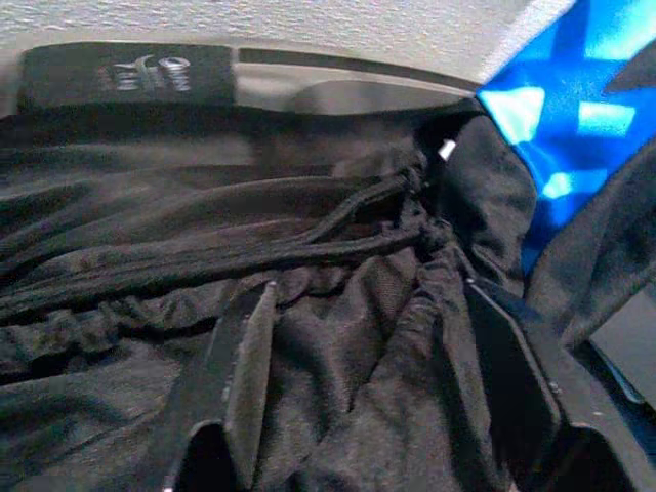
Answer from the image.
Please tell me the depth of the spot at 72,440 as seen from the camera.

10.6 cm, roughly.

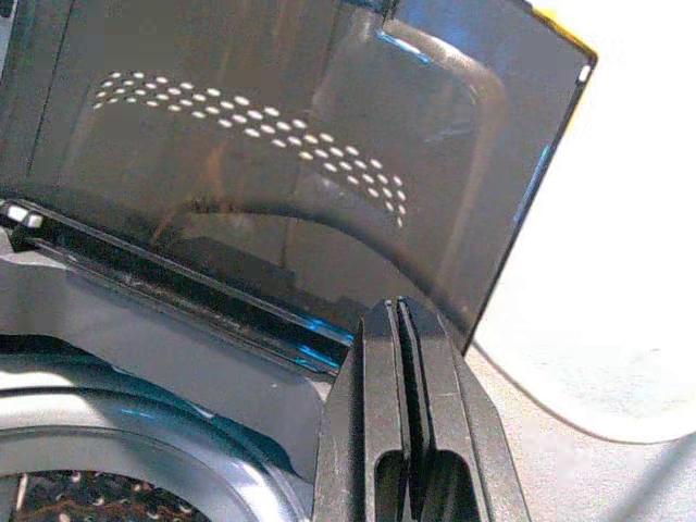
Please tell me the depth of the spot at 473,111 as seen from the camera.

28.8 cm, roughly.

